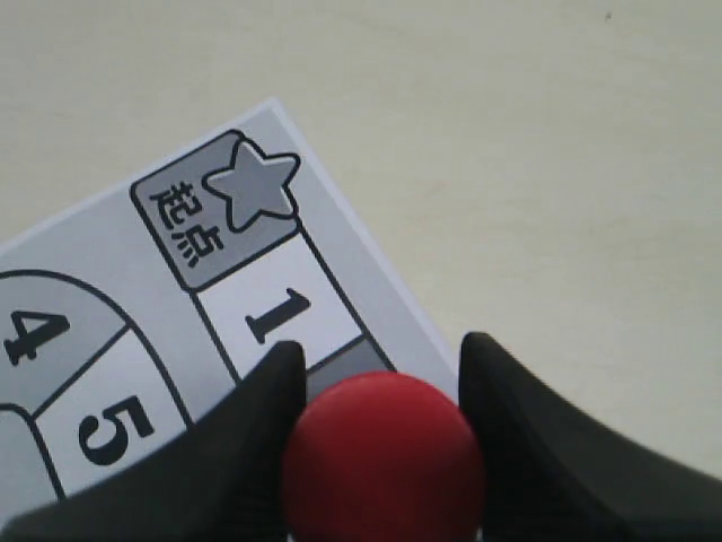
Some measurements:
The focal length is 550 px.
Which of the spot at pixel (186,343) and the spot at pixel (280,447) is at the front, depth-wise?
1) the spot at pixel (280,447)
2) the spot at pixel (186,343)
1
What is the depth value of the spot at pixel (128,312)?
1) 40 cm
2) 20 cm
2
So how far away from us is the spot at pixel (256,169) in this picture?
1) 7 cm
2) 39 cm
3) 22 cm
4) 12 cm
3
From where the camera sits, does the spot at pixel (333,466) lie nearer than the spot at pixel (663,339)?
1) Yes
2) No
1
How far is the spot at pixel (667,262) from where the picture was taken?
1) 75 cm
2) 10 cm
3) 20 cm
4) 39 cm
3
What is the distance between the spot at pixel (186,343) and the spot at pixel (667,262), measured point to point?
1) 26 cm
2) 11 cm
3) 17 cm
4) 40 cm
3
